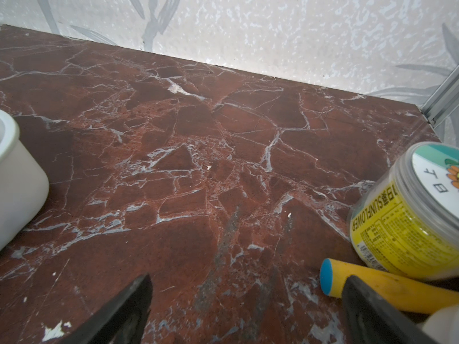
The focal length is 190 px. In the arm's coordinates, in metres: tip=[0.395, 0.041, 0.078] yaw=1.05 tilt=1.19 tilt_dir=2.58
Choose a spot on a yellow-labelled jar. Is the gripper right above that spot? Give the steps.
Yellow-labelled jar: at (423, 226)
Spot straight below the gripper: (236, 309)
Offset right in the image ~ 0.118 m
Offset up in the image ~ 0.037 m
Image right, in the arm's axes = (cos(yaw), sin(yaw)) = (cos(1.05), sin(1.05)) = (0.498, 0.867)
Image up, in the arm's axes = (-sin(yaw), cos(yaw)) = (-0.867, 0.498)
Move = offset right * image right + offset up * image up = 0.118 * (0.498, 0.867) + 0.037 * (-0.867, 0.498) = (0.027, 0.121) m
New position = tip + move = (0.395, 0.041) + (0.027, 0.121) = (0.422, 0.162) m
Distance to move = sqrt(0.027**2 + 0.121**2) = 0.124 m
Lined up (within 0.02 m)? 0.124 >= 0.02, so no
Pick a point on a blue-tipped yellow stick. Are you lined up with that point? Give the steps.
Blue-tipped yellow stick: at (393, 283)
Spot straight below the gripper: (236, 309)
Offset right in the image ~ 0.116 m
Offset up in the image ~ 0.015 m
Image right, in the arm's axes = (cos(yaw), sin(yaw)) = (cos(1.05), sin(1.05)) = (0.498, 0.867)
Image up, in the arm's axes = (-sin(yaw), cos(yaw)) = (-0.867, 0.498)
Move = offset right * image right + offset up * image up = 0.116 * (0.498, 0.867) + 0.015 * (-0.867, 0.498) = (0.045, 0.108) m
New position = tip + move = (0.395, 0.041) + (0.045, 0.108) = (0.440, 0.149) m
Distance to move = sqrt(0.045**2 + 0.108**2) = 0.117 m
Lined up (within 0.02 m)? 0.117 >= 0.02, so no
